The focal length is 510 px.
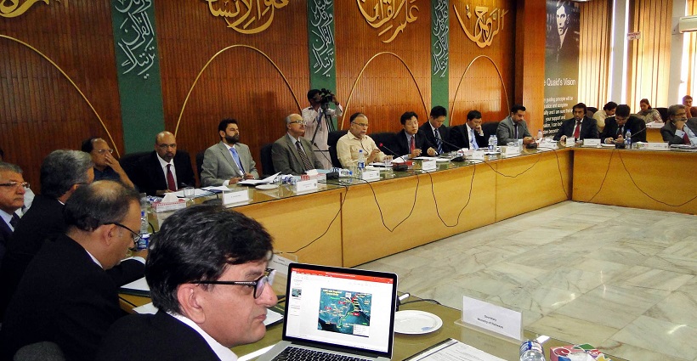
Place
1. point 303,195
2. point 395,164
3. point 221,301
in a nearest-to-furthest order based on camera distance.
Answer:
1. point 221,301
2. point 303,195
3. point 395,164

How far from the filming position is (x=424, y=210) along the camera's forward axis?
4.55m

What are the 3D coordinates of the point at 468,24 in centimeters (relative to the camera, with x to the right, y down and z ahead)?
(196, -255, 826)

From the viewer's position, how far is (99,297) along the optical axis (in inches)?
56.7

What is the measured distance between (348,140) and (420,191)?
1050 millimetres

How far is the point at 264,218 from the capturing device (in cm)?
340

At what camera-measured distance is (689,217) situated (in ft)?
17.5

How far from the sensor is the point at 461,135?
621 cm

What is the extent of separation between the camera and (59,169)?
2.32 metres

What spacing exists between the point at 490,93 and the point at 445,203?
466cm

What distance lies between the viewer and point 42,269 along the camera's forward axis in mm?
1488

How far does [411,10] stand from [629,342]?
225 inches

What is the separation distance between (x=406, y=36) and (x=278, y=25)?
2.23 metres

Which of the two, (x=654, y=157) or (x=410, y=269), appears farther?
(x=654, y=157)

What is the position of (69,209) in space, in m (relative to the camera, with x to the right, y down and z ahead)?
(-0.91, 0.09, 1.66)

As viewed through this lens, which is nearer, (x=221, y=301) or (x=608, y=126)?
(x=221, y=301)

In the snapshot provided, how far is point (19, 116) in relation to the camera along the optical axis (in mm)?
4266

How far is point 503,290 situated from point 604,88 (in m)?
8.82

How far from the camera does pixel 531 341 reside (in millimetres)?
1309

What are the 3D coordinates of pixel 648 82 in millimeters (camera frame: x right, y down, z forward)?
(6023, -1959, 10156)

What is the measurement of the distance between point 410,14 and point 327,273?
647 centimetres

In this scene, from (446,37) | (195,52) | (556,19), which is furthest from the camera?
(556,19)

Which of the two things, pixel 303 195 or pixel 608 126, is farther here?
pixel 608 126
